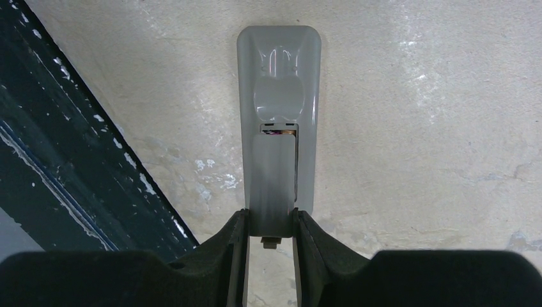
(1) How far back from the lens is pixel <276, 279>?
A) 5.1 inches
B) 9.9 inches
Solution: B
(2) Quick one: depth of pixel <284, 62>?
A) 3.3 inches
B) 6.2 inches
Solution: B
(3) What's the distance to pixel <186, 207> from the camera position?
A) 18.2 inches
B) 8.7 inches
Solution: B
